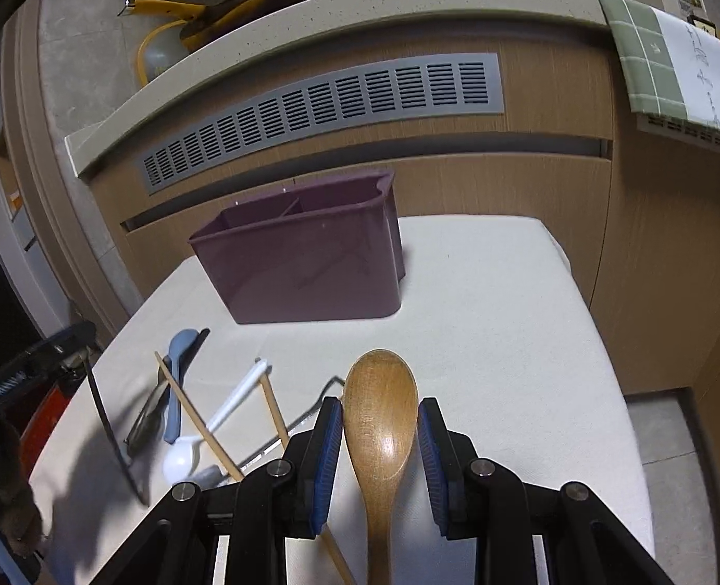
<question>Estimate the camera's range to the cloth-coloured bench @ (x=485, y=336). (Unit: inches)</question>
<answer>approx. 9.2in</answer>
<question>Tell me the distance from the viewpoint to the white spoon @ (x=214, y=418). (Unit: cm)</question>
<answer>approx. 21.8cm</answer>
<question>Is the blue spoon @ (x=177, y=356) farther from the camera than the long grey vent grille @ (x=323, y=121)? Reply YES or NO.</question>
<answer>NO</answer>
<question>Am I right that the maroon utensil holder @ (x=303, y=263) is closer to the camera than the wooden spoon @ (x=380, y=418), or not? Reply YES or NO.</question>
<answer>NO</answer>
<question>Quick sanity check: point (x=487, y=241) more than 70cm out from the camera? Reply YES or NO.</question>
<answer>NO</answer>
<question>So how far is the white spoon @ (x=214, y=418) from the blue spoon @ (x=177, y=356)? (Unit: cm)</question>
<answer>approx. 9.9cm</answer>
